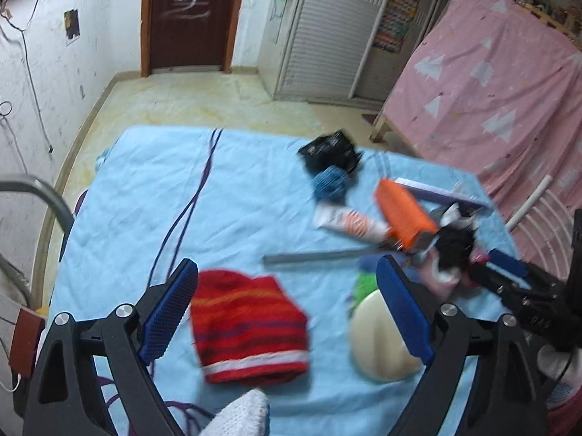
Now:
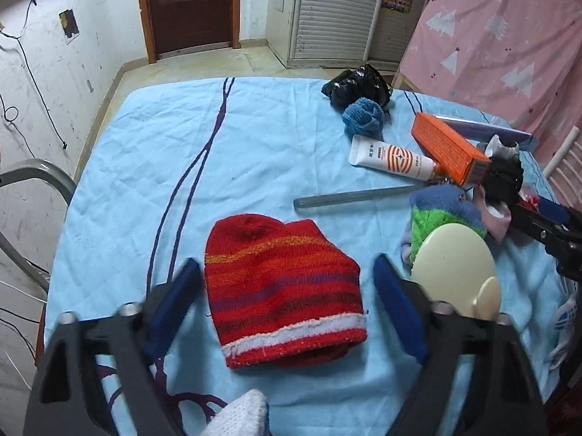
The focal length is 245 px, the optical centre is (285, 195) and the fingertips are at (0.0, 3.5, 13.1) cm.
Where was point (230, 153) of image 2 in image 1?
[213, 209]
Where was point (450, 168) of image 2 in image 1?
[401, 234]
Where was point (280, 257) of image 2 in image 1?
[248, 305]
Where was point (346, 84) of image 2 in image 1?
[318, 151]
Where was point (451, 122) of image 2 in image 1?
[412, 188]
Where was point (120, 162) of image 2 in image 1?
[116, 202]
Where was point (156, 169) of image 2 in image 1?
[149, 215]
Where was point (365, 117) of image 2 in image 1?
[331, 186]
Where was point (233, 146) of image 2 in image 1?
[215, 202]
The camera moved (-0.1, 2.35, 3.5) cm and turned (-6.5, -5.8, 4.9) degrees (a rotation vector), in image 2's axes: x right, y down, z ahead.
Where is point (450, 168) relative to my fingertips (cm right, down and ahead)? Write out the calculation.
In image 1: (401, 234)
Lens distortion: too large to triangulate
Depth by eye: about 15.2 cm
Right of the camera: about 12.3 cm
Down from the camera: about -2.0 cm
Offset = (right, down, depth) - fingertips = (12.3, -2.0, 15.2) - (0.0, 3.5, 13.1) = (12.3, -5.5, 2.1) cm
Between the fingers? no
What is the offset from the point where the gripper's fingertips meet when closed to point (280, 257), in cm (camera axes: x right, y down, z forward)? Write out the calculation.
In image 1: (248, 305)
Lens distortion: too large to triangulate
Depth by eye: about 11.0 cm
Right of the camera = (x - centre x) * depth / focal length = (280 - 285) * 11.0 / 245 = -0.2 cm
Down from the camera = (y - centre y) * depth / focal length = (257 - 195) * 11.0 / 245 = 2.8 cm
Offset = (right, down, depth) - fingertips = (-0.2, 2.8, 11.0) - (0.0, 3.5, 13.1) = (-0.2, -0.7, -2.1) cm
Between the fingers? maybe
